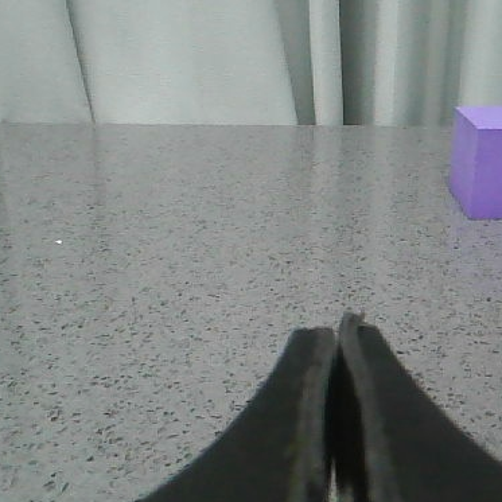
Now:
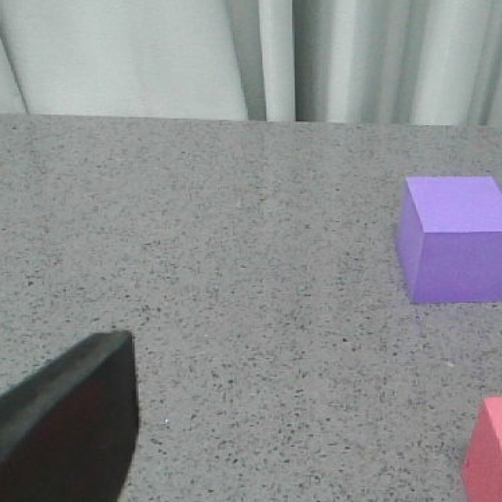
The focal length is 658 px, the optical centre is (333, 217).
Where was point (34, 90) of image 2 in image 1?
[102, 101]
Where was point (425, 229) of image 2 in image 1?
[479, 127]
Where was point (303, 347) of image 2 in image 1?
[360, 243]
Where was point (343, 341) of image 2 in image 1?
[402, 240]
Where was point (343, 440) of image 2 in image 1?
[407, 297]
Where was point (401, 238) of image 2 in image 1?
[454, 172]
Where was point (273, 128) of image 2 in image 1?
[323, 130]
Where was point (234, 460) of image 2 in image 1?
[294, 308]
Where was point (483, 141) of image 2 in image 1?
out of view
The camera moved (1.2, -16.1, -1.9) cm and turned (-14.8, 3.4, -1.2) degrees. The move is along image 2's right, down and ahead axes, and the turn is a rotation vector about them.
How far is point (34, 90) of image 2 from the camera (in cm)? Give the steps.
In image 1: (102, 101)
Lens distortion: small
With the camera's turn undone = (102, 101) rotated by (14.8, -3.4, 1.2) degrees = (39, -99)
Parallax in y = -99 - 90 = -189 px
Pixels from centre = -99 - 217 = -316 px
Depth = (focal length * move down - pixels from centre * move ahead) / parallax = (658 * (-16.1) - (-316) * (-1.9)) / (-189) = (-10593.8 - 600.4) / (-189) = -11194.2 / (-189) = 59.2 cm
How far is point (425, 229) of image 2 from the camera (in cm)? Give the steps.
In image 1: (479, 127)
Lens distortion: small
With the camera's turn undone = (479, 127) rotated by (14.8, -3.4, 1.2) degrees = (451, -52)
Parallax in y = -52 - 229 = -281 px
Pixels from centre = -52 - 217 = -269 px
Depth = (focal length * move down - pixels from centre * move ahead) / parallax = (658 * (-16.1) - (-269) * (-1.9)) / (-281) = (-10593.8 - 511.1) / (-281) = -11104.9 / (-281) = 39.5 cm
